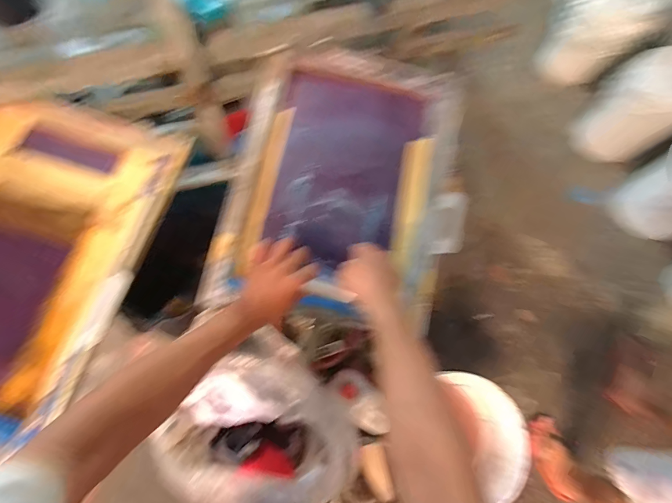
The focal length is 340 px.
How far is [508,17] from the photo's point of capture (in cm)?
170.5

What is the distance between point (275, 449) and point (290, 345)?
359mm

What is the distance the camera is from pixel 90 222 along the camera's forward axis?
593mm

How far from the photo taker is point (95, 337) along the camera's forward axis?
1.701 feet

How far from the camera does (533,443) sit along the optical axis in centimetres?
118.3

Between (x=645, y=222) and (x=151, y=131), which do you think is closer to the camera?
(x=151, y=131)

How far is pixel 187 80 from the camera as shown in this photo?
671 millimetres

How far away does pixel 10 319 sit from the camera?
1.930 feet

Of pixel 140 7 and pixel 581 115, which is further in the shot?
pixel 581 115

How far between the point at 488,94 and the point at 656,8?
2.338 feet

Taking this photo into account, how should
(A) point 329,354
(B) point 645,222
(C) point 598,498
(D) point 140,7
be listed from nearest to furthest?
(D) point 140,7 → (A) point 329,354 → (C) point 598,498 → (B) point 645,222

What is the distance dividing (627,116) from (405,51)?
1.397 metres

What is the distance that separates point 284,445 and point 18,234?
2.906 feet

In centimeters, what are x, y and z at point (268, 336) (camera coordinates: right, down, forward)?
(-20.2, 25.5, 100.4)

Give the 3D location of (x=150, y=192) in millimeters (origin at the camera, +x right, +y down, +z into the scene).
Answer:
(-329, -105, 596)

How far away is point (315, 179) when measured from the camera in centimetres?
67.4

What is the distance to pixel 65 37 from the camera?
57.8 cm

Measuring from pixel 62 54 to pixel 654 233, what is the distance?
2134mm

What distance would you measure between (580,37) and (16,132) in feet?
6.953

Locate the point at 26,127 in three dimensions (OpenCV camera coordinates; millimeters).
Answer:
(-563, -227, 613)

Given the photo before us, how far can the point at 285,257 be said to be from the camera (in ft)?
1.655

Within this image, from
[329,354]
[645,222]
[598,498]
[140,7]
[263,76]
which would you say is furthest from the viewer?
[645,222]

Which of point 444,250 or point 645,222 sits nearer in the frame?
point 444,250
